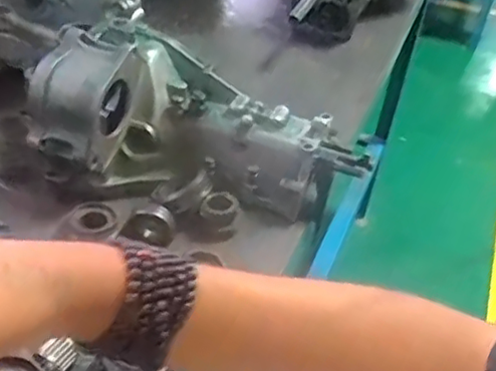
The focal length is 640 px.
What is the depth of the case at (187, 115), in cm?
74.1
